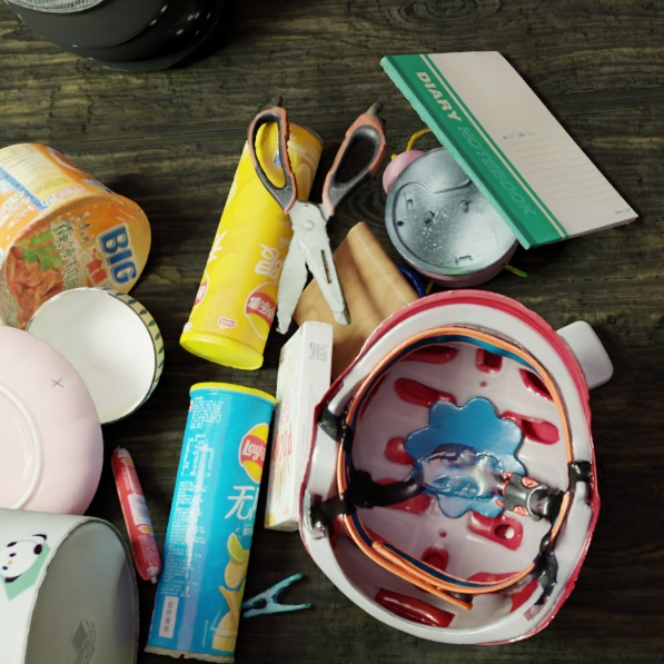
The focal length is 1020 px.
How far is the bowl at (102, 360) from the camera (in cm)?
87.1
